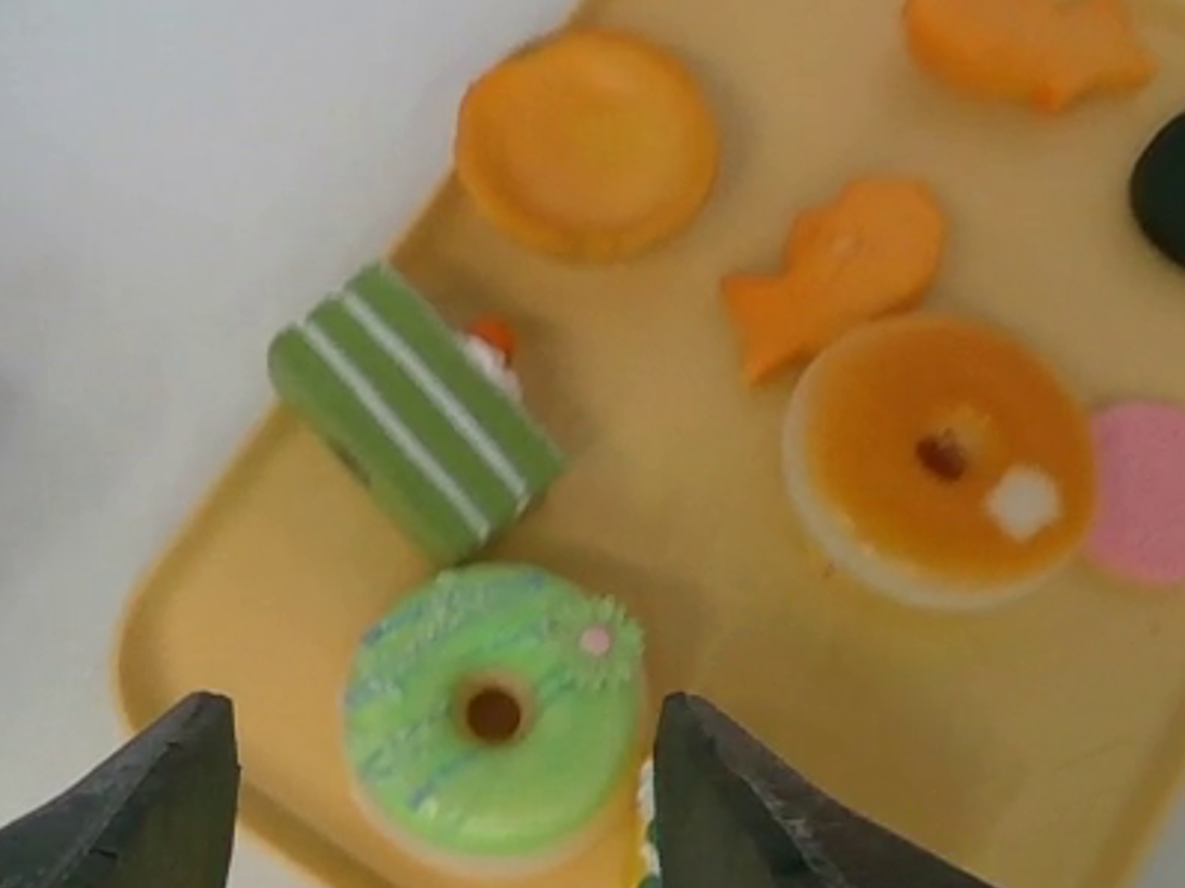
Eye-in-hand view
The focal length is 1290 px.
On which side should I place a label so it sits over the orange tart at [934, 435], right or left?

right

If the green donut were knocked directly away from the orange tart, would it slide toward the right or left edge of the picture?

left

